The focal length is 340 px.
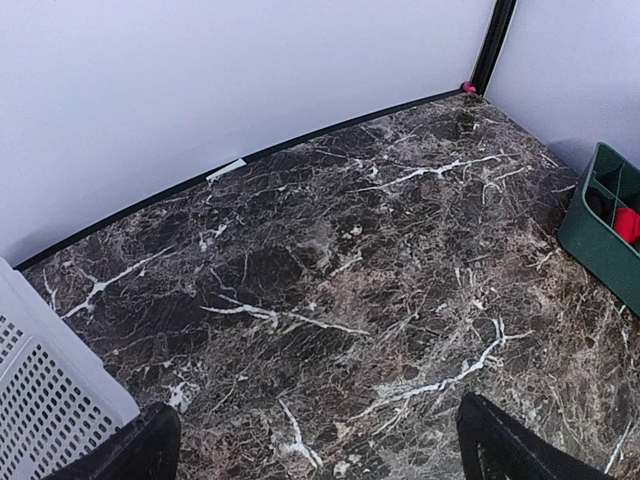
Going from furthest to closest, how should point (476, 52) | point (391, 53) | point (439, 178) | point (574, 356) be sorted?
point (476, 52) → point (391, 53) → point (439, 178) → point (574, 356)

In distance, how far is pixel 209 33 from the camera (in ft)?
1.069

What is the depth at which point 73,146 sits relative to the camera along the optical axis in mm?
322

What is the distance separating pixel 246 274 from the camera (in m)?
0.359

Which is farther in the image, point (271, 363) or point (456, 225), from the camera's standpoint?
point (456, 225)

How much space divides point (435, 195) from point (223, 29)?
338 millimetres

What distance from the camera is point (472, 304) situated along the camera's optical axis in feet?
1.132

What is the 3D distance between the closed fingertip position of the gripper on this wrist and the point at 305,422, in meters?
0.210

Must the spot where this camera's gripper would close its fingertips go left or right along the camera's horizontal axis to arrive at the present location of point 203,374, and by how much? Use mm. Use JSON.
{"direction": "left", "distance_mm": 104}

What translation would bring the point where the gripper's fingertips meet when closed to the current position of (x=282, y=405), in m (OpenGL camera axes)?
(-0.029, -0.093, -0.190)

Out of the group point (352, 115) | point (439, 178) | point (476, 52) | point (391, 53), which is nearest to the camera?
point (439, 178)

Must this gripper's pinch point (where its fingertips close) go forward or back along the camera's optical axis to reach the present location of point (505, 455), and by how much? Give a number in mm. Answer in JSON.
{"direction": "back", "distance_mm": 30}

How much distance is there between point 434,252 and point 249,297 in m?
0.216

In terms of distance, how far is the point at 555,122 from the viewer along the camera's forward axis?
0.557 metres

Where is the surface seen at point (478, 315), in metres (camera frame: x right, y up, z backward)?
(0.181, -0.080, -0.337)

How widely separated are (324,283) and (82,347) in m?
0.239

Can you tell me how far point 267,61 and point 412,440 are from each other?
0.453m

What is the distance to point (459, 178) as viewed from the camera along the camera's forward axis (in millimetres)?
461

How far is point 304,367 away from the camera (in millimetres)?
304

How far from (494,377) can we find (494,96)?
2.108ft

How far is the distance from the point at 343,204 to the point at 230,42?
0.242m

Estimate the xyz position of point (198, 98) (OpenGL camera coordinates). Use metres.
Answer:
(-0.139, 0.175, -0.381)

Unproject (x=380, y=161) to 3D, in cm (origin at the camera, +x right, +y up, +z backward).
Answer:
(9.8, 11.3, -47.2)

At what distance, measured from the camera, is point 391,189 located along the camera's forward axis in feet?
1.444

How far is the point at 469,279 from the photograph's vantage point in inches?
14.31

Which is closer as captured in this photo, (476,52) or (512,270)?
(512,270)

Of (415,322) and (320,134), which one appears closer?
(415,322)
